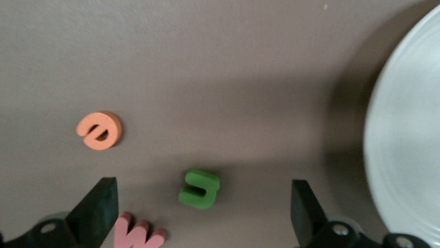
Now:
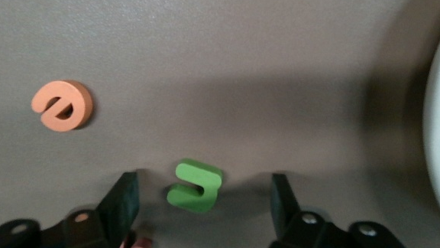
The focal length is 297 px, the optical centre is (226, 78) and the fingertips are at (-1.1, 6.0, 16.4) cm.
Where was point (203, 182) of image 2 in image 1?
[205, 186]
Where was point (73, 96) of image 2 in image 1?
[108, 123]
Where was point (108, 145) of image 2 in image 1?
[134, 157]
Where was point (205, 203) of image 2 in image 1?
[207, 202]
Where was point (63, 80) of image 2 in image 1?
[100, 111]
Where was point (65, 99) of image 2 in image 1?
[102, 126]
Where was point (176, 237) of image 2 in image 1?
[185, 227]
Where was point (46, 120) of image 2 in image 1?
[88, 142]
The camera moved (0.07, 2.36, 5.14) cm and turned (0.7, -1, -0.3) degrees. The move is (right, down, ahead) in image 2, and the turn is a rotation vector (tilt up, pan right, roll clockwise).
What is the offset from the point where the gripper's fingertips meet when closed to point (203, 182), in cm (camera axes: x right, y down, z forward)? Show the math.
Same point in image 1: (205, 186)
Lens distortion: small
With the camera's turn undone = (205, 186) rotated by (-0.7, 1, 0.3) degrees = (210, 190)
Parallax in y = 190 - 182 = 8 px, too small to triangulate
Depth by eye: about 14.9 cm
Right of the camera = (x - centre x) * depth / focal length = (203 - 226) * 14.9 / 297 = -1.2 cm
Down from the camera = (y - centre y) * depth / focal length = (182 - 78) * 14.9 / 297 = 5.2 cm
Offset = (right, down, depth) - fingertips = (-1.2, 5.2, 14.9) - (-1.1, 6.0, 16.4) = (-0.1, -0.8, -1.5) cm
Is that point where the fingertips would close? yes
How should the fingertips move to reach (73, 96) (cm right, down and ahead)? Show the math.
Same point in image 1: (108, 123)
Lens distortion: small
With the camera's turn undone = (108, 123) rotated by (-0.7, 1, 0.3) degrees = (114, 126)
Parallax in x = 114 - 73 = 41 px
Pixels from centre = 114 - 226 = -112 px
Depth = (focal length * move right - pixels from centre * move ahead) / parallax = (297 * 0.07 - (-112) * 5.14) / 41 = (20.79 - (-575.68)) / 41 = 596.47 / 41 = 14.5 cm
Right of the camera = (x - centre x) * depth / focal length = (73 - 226) * 14.5 / 297 = -7.5 cm
Down from the camera = (y - centre y) * depth / focal length = (96 - 78) * 14.5 / 297 = 0.9 cm
Offset = (right, down, depth) - fingertips = (-7.5, 0.9, 14.5) - (-1.1, 6.0, 16.4) = (-6.4, -5.1, -1.9) cm
Is that point where the fingertips would close? no
